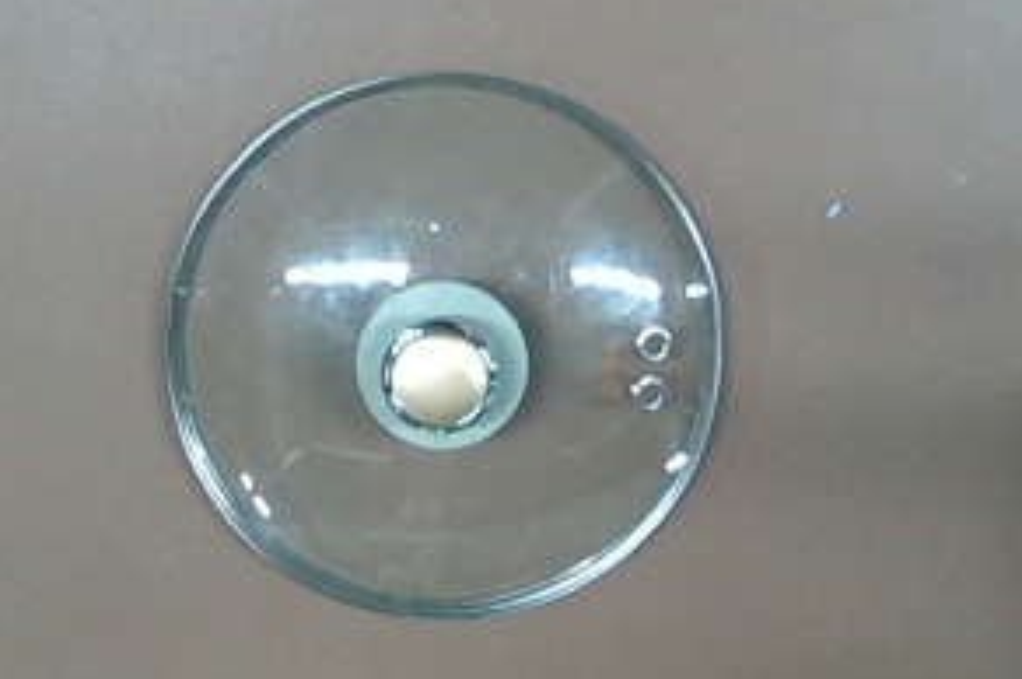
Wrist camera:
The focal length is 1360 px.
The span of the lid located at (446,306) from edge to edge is 0.24 meters.
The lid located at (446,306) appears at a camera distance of 0.55 meters.
